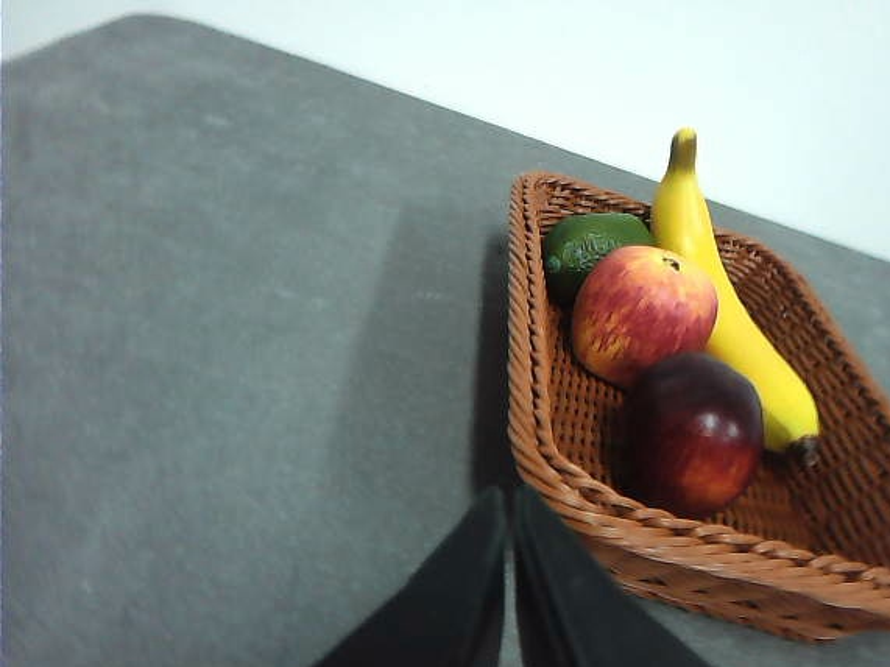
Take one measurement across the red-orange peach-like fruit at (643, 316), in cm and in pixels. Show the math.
Physical span ≈ 7.0 cm
Opposite edges: (607, 380), (677, 259)
Span in pixels = √((677 − 607)² + (380 − 259)²) = 140 px
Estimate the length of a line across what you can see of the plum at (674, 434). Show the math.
Physical span ≈ 5.3 cm
Opposite edges: (625, 434), (762, 434)
Span in pixels = 762 − 625 = 137 px
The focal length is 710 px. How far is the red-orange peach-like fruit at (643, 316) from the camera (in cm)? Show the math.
Depth = focal length × physical span / span in pixels = 710 × 7.0 / 140 = 35.5 cm
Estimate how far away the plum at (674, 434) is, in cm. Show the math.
Depth = focal length × physical span / span in pixels = 710 × 5.3 / 137 = 27.5 cm
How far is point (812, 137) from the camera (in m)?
0.70
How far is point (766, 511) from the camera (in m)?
0.33
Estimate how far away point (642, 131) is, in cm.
69.9
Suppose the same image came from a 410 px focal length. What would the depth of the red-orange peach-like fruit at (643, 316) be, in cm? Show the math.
Depth = focal length × physical span / span in pixels = 410 × 7.0 / 140 = 20.5 cm
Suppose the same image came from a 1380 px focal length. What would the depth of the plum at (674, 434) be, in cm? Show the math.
Depth = focal length × physical span / span in pixels = 1380 × 5.3 / 137 = 53.4 cm
